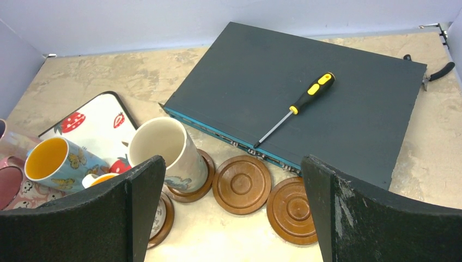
Query: how far the pink mug at (24, 194) from gripper fingers
Result: Approximately 0.432 m.
Query: The coaster at (241, 188) - right of the hand or not?
Result: Yes.
Query: With 0.09 m more along my pointing direction, would I still be short of the blue orange-lined cup at (58, 152)?
Result: Yes.
Query: gripper to the blue orange-lined cup at (58, 152): go left or go right?
Result: Left, I think.
